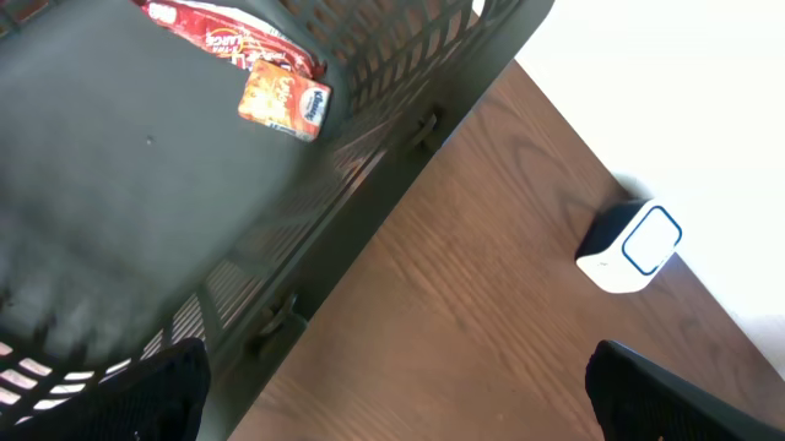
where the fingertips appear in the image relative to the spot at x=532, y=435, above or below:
above
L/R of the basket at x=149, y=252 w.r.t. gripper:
left
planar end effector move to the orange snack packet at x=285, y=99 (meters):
0.10 to the left; 0.01 up
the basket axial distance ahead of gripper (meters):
0.22
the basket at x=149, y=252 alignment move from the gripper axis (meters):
0.21 to the left; 0.10 down
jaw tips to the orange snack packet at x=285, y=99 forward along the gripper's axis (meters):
0.31
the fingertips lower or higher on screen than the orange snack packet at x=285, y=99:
lower
